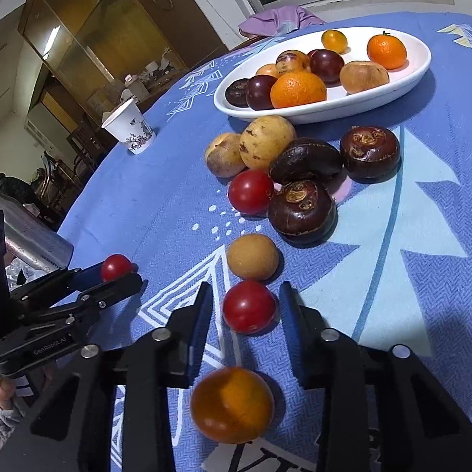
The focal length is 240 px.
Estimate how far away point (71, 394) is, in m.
0.046
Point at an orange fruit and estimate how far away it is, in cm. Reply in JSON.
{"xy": [233, 404], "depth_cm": 7.8}
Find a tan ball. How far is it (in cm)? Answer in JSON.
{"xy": [252, 257], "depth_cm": 12.8}
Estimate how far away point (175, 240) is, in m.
0.200
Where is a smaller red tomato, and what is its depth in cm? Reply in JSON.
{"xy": [248, 305], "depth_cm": 11.2}
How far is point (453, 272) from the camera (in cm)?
8.8
